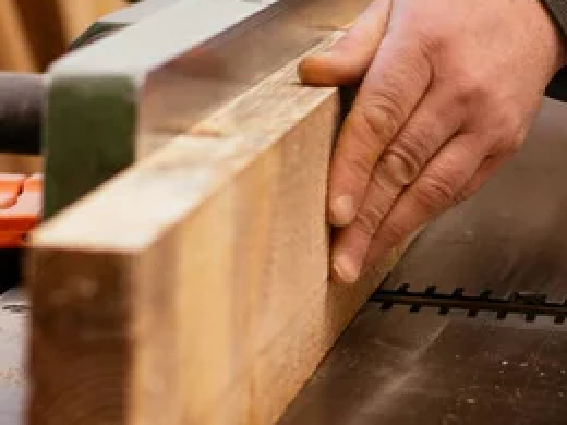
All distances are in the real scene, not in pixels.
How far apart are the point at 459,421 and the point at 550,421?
7cm

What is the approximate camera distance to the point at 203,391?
0.85m

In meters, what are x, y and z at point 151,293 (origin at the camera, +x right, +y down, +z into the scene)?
(-0.07, 0.04, 0.75)

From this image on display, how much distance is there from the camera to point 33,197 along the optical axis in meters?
1.35

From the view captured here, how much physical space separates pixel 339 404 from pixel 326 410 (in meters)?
0.02

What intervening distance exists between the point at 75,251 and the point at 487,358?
19.4 inches

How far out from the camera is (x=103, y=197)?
0.81 m

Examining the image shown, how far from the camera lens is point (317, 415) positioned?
1030 millimetres

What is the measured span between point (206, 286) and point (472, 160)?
37 centimetres

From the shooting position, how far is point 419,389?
1.07m

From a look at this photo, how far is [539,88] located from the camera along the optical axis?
114 cm

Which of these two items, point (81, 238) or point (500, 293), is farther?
point (500, 293)

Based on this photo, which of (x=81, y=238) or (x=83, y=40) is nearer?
(x=81, y=238)

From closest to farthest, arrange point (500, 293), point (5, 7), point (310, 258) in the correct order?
point (310, 258) < point (500, 293) < point (5, 7)

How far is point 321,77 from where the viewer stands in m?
1.09

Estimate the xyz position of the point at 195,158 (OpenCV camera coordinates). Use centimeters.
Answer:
(-6, -3, 90)

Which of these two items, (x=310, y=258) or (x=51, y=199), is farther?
(x=310, y=258)

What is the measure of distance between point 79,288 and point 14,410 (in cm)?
31

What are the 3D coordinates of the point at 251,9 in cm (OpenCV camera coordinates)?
(-2, -16, 109)

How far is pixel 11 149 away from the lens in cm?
152

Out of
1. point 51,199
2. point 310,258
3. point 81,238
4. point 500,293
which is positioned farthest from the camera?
point 500,293

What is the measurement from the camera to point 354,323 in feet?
4.00

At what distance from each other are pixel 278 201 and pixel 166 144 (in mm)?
89
